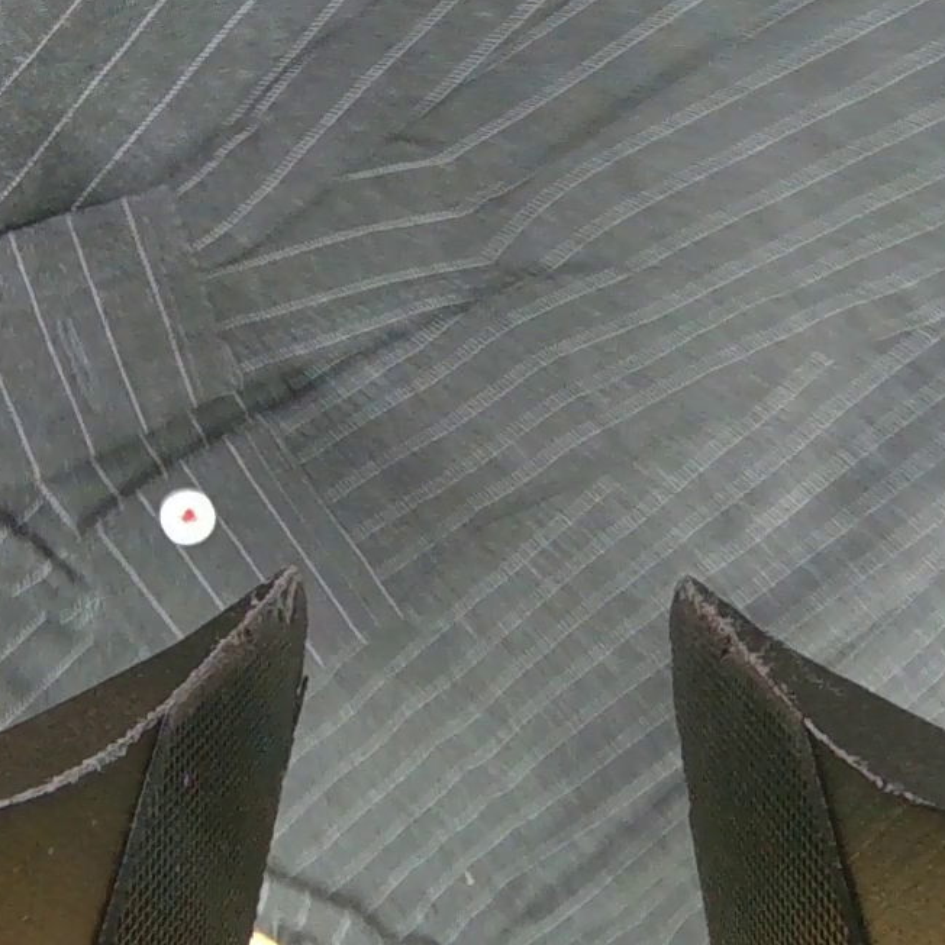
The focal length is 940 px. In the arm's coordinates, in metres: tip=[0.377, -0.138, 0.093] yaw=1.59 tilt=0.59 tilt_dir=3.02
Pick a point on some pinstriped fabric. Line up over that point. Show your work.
Pinstriped fabric: pixel (815, 276)
Going straight down, the gripper lands at: (458, 460)
Error right in the picture ≈ 0.085 m
Error up in the picture ≈ 0.043 m
Picture right, in the arm's axes = (cos(yaw), sin(yaw)) = (cos(1.59), sin(1.59)) = (-0.019, 1.000)
Picture up, in the arm's axes = (-sin(yaw), cos(yaw)) = (-1.000, -0.019)
Move = error right * picture right + error up * picture up = 0.085 * (-0.019, 1.000) + 0.043 * (-1.000, -0.019) = (-0.045, 0.084) m
New position = tip + move = (0.377, -0.138) + (-0.045, 0.084) = (0.332, -0.054) m
Length of the move = sqrt((-0.045)^2 + 0.084^2) = 0.095 m
Lined up before moving (within 0.02 m)? 0.095 >= 0.02, so no
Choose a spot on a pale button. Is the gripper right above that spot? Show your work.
Pale button: pixel (190, 515)
Going straight down, the gripper lands at: (458, 460)
Error right in the picture ≈ -0.063 m
Error up in the picture ≈ -0.012 m
Picture right, in the arm's axes = (cos(yaw), sin(yaw)) = (cos(1.59), sin(1.59)) = (-0.019, 1.000)
Picture up, in the arm's axes = (-sin(yaw), cos(yaw)) = (-1.000, -0.019)
Move = error right * picture right + error up * picture up = -0.063 * (-0.019, 1.000) + (-0.012) * (-1.000, -0.019) = (0.013, -0.063) m
New position = tip + move = (0.377, -0.138) + (0.013, -0.063) = (0.390, -0.201) m
Length of the move = sqrt(0.013^2 + (-0.063)^2) = 0.064 m
Lined up (within 0.02 m)? 0.064 >= 0.02, so no
